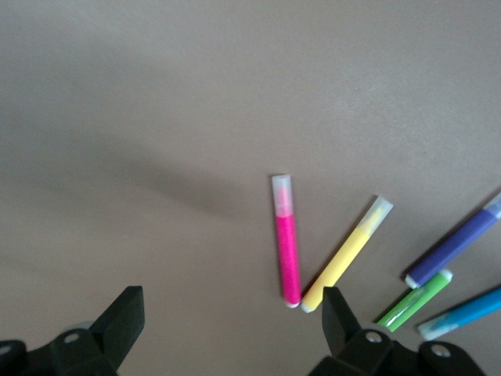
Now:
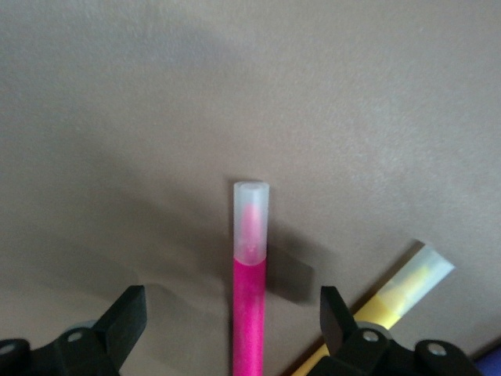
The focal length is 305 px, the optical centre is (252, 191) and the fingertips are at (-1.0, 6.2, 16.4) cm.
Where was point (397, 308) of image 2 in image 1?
[366, 232]
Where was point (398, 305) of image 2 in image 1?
[367, 231]
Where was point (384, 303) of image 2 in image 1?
[359, 231]
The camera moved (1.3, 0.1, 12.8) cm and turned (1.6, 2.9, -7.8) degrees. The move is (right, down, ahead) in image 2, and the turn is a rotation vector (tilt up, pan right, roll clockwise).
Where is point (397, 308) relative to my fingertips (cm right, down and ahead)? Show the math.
Same point in image 1: (366, 232)
Lens distortion: small
Without the rotation = (366, 232) rotated by (-1.6, -2.9, 7.8) degrees = (342, 254)
Parallax in x = 342 - 397 = -55 px
Pixels from centre = 342 - 252 = 90 px
Depth = (focal length * move right - pixels from centre * move ahead) / parallax = (305 * 1.3 - 90 * 12.8) / (-55) = (396.5 - 1152) / (-55) = -755.5 / (-55) = 13.7 cm
Right of the camera = (x - centre x) * depth / focal length = (397 - 252) * 13.7 / 305 = 6.5 cm
Down from the camera = (y - centre y) * depth / focal length = (308 - 191) * 13.7 / 305 = 5.3 cm
Offset = (right, down, depth) - fingertips = (6.5, 5.3, 13.7) - (-1.0, 6.2, 16.4) = (7.5, -0.9, -2.7) cm
Would the fingertips close on that exact spot? no
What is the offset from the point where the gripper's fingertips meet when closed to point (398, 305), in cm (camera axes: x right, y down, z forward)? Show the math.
Same point in image 1: (367, 231)
Lens distortion: small
Without the rotation = (367, 231) rotated by (-1.6, -2.9, 7.8) degrees = (343, 253)
Parallax in x = 343 - 398 = -55 px
Pixels from centre = 343 - 252 = 91 px
Depth = (focal length * move right - pixels from centre * move ahead) / parallax = (305 * 1.3 - 91 * 12.8) / (-55) = (396.5 - 1164.8) / (-55) = -768.3 / (-55) = 14.0 cm
Right of the camera = (x - centre x) * depth / focal length = (398 - 252) * 14.0 / 305 = 6.7 cm
Down from the camera = (y - centre y) * depth / focal length = (305 - 191) * 14.0 / 305 = 5.2 cm
Offset = (right, down, depth) - fingertips = (6.7, 5.2, 14.0) - (-1.0, 6.2, 16.4) = (7.7, -1.0, -2.4) cm
Would the fingertips close on that exact spot? no
